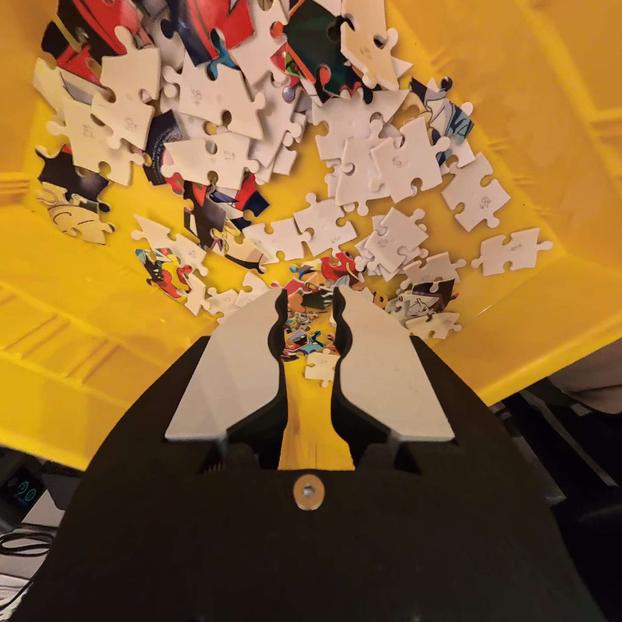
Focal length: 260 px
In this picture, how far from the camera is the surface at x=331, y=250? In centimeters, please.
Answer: 15.3 cm
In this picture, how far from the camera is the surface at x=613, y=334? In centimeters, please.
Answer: 12.8 cm
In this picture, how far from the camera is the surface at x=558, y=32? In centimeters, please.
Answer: 7.1 cm
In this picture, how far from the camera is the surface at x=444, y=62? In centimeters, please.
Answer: 10.7 cm
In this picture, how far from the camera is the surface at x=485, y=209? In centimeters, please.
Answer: 14.0 cm
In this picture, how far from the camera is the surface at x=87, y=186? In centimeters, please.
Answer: 13.7 cm
